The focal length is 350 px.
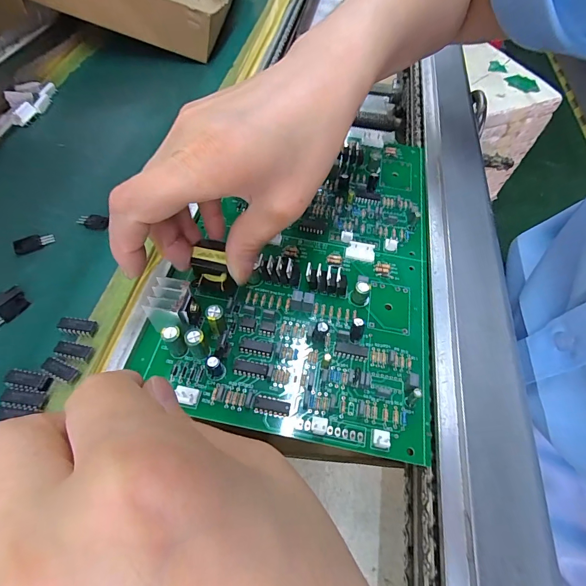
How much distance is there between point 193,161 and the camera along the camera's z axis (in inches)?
5.58

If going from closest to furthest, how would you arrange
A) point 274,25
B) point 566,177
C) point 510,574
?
point 510,574 → point 274,25 → point 566,177

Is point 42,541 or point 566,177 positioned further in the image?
point 566,177

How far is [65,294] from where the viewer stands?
0.671ft

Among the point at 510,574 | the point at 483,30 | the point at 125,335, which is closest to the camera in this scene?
the point at 510,574

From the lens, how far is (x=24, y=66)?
1.036 feet

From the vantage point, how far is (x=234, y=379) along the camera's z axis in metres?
0.192

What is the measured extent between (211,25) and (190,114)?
0.842 ft

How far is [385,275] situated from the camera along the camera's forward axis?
235mm

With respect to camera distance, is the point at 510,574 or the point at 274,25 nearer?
the point at 510,574

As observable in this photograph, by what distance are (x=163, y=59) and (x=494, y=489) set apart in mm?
438

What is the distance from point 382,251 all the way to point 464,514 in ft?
0.515

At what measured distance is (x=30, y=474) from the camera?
77 mm

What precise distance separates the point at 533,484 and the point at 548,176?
6.090ft

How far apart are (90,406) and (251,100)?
0.135 meters

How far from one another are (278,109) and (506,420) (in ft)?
0.613

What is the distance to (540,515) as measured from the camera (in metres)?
0.158

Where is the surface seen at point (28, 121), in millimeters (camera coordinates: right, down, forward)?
(-223, -145, 297)

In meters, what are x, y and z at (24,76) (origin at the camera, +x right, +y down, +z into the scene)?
(-0.241, -0.194, 0.314)

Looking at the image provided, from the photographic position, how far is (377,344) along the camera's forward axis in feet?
0.682

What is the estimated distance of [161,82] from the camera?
0.337 meters

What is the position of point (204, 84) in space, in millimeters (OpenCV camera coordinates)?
(-86, -205, 344)

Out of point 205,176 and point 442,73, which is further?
point 442,73
